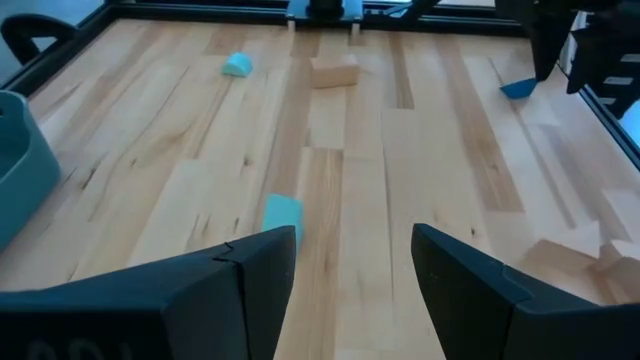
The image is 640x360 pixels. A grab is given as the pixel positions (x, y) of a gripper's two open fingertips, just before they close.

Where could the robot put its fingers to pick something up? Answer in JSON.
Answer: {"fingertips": [[554, 227], [592, 280]]}

